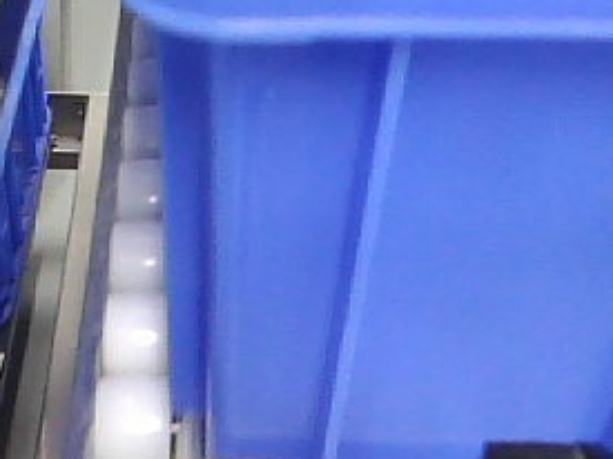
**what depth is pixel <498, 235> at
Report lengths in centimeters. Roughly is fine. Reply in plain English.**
22 centimetres.

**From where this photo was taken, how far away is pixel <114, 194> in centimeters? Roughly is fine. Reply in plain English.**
38 centimetres, roughly.

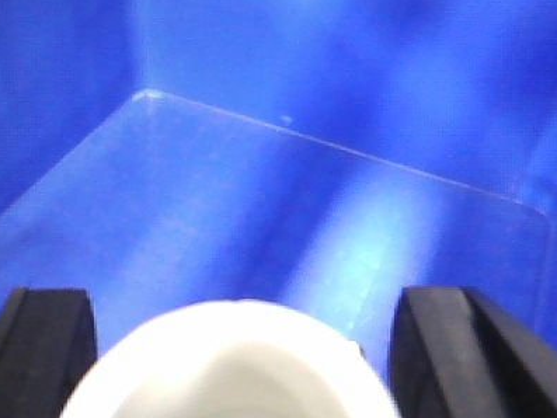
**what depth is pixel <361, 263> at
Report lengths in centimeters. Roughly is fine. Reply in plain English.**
41 centimetres.

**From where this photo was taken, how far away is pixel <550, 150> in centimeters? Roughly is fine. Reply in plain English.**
41 centimetres, roughly.

